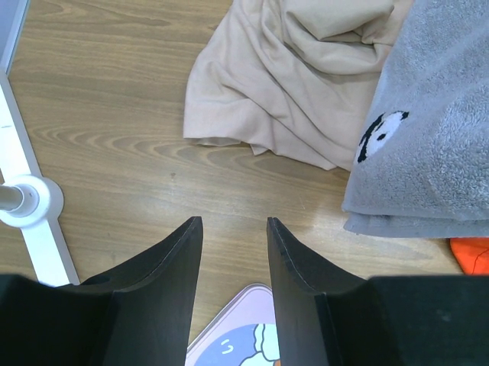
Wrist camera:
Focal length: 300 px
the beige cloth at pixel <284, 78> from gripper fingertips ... 10 inches
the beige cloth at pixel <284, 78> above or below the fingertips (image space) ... Above
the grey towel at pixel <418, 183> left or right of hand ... Right
